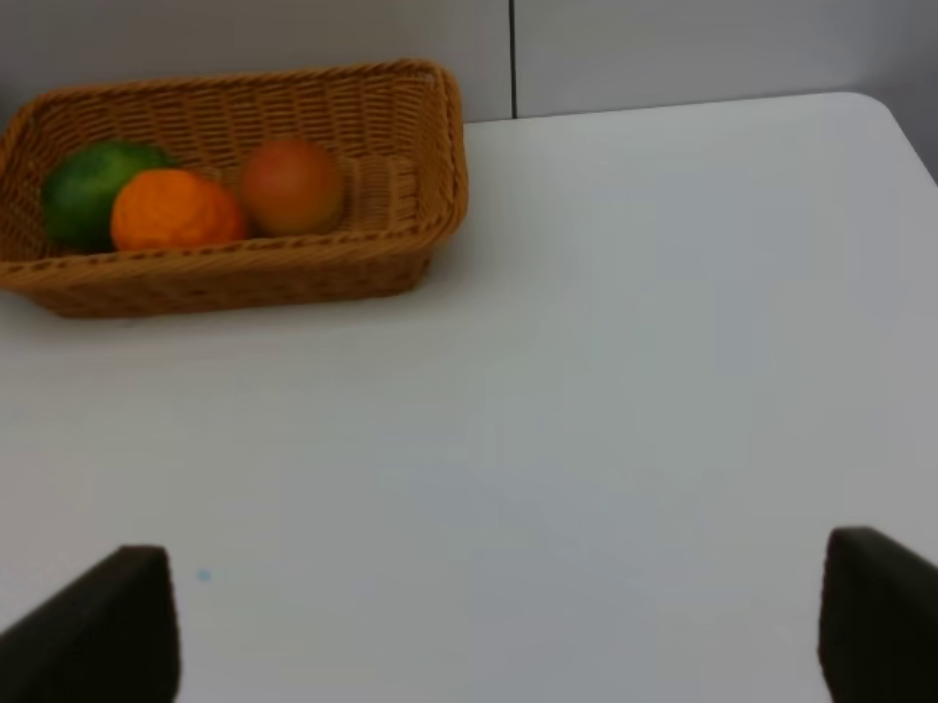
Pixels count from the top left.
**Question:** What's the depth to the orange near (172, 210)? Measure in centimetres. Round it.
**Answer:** The camera is separated from the orange near (172, 210) by 49 centimetres.

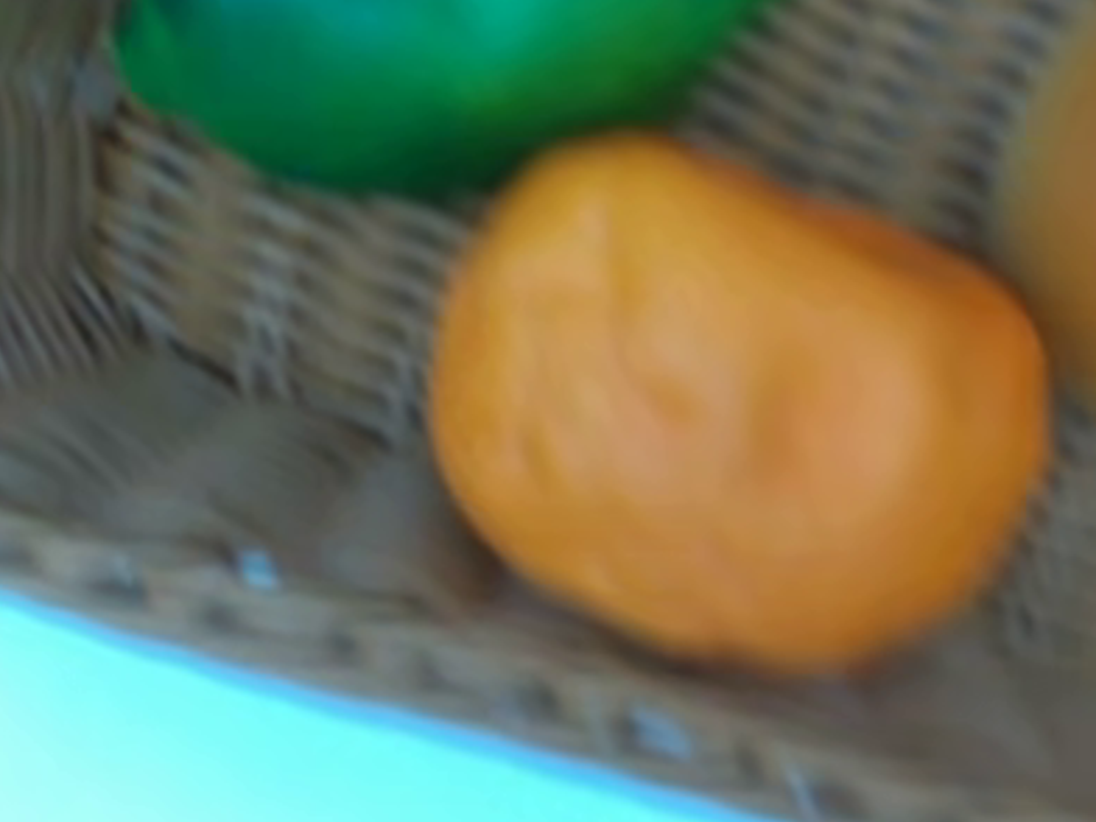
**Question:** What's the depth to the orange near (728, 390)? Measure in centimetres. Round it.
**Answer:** The camera is separated from the orange near (728, 390) by 19 centimetres.

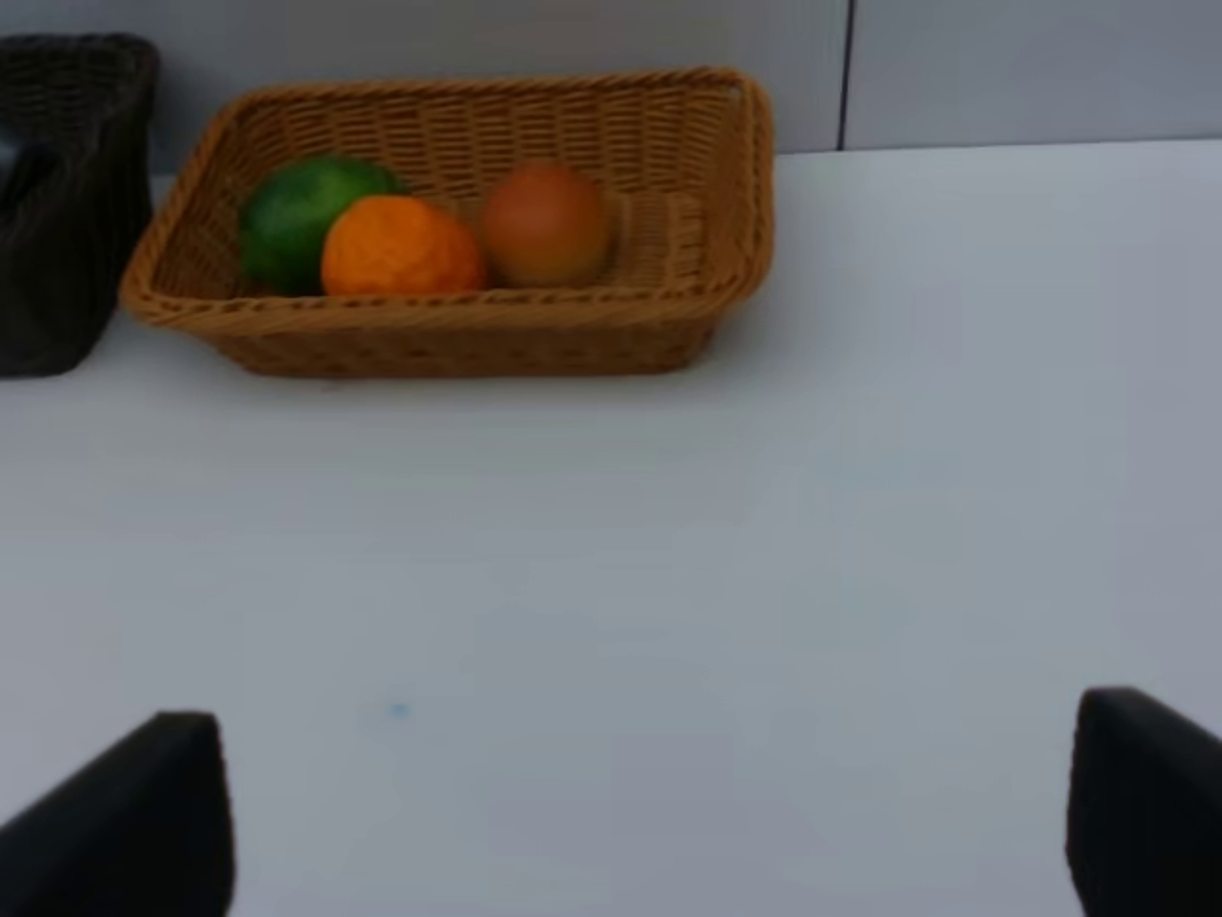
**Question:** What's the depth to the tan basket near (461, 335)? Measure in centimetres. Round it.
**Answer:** The camera is separated from the tan basket near (461, 335) by 51 centimetres.

